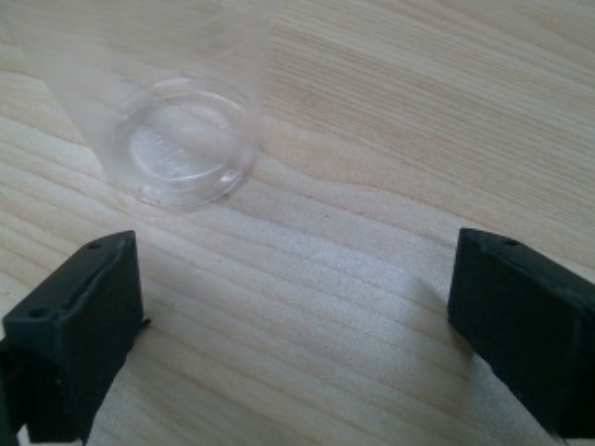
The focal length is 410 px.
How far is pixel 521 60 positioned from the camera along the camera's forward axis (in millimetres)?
156

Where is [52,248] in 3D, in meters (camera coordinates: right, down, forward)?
(-0.067, 0.007, 0.105)

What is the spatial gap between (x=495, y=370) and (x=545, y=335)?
0.016 meters

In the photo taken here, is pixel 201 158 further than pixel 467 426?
Yes

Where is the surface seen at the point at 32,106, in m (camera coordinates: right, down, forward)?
(-0.090, -0.040, 0.129)

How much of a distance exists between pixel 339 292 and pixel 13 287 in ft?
0.279

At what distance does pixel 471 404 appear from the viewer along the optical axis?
0.314 ft

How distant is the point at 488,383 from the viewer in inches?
3.88

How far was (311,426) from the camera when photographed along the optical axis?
9.0 cm

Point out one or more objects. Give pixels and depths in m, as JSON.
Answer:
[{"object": "cup", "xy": [177, 131], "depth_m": 0.112}]

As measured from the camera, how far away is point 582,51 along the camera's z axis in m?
0.161

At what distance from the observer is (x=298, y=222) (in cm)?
11.5

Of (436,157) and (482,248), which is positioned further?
(436,157)

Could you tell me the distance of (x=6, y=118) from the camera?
12.6 cm

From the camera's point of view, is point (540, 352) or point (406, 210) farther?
point (406, 210)

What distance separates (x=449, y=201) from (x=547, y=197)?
3.0 cm

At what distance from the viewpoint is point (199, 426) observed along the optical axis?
0.288 ft
